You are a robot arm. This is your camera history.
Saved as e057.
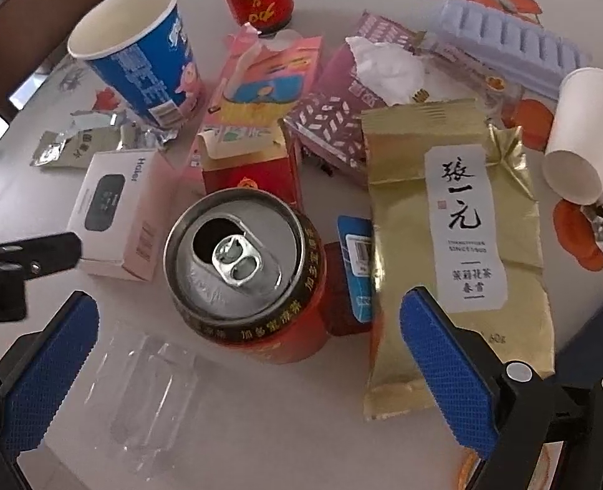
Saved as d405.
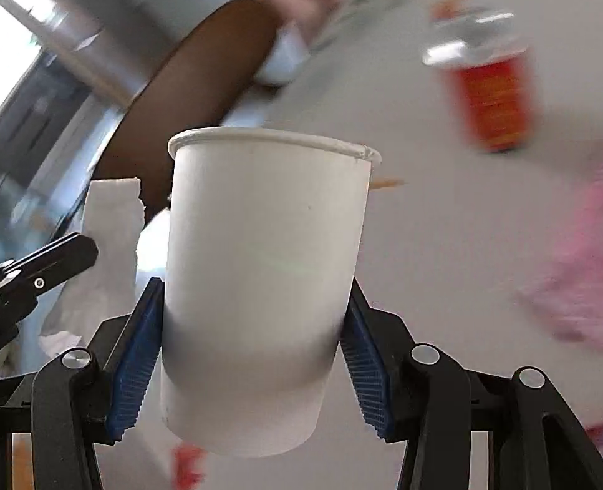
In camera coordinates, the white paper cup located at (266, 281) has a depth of 9.2 centimeters.
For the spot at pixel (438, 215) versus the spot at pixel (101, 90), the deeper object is the spot at pixel (101, 90).
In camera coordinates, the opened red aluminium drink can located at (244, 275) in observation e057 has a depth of 12.0 centimeters.
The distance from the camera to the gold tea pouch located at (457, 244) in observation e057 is 19.6 centimeters.
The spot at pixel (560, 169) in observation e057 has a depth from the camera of 22.0 centimeters.
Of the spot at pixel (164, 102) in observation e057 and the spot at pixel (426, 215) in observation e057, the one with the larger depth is the spot at pixel (164, 102) in observation e057.
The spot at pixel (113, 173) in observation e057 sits 24.0 centimeters from the camera.
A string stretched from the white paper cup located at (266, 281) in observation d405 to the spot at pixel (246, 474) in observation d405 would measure 28.1 centimeters.
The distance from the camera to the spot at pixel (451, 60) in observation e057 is 26.8 centimeters.
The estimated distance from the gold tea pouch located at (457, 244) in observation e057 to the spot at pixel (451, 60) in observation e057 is 16.7 centimeters.
